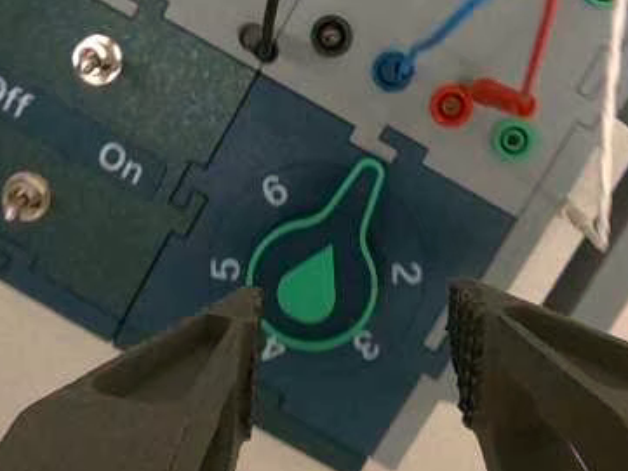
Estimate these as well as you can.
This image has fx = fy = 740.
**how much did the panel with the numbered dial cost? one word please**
unknown

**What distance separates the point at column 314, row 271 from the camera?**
Approximately 23.4 centimetres

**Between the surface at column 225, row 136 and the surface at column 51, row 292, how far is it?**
Approximately 8.4 centimetres

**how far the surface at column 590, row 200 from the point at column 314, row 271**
Approximately 9.8 centimetres

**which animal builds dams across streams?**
the beaver

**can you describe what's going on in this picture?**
two dark gripper fingers are reaching in over a dark blue and gray panel, on either side of a green-outlined dial with numbers around it. to the left are two metal toggle switches with on and off labels, and along the top are colored sockets with some wires plugged in.

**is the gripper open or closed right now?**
the gripper is open.

